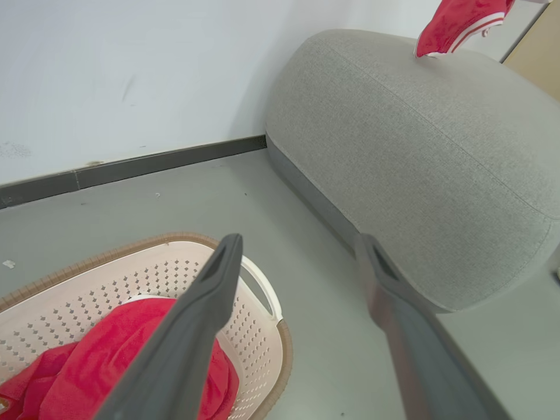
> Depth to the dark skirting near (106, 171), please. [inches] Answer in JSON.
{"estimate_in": 21.9}
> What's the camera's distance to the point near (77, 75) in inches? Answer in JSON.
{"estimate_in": 16.1}
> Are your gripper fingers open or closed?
They are open, with a gap between them.
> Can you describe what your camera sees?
Your gripper is above a grey floor, with a pale basket holding red fabric at the lower left and a rounded grey upholstered piece with another red cloth on it at the upper right.
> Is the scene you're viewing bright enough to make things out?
Yes, the scene is evenly and brightly lit.
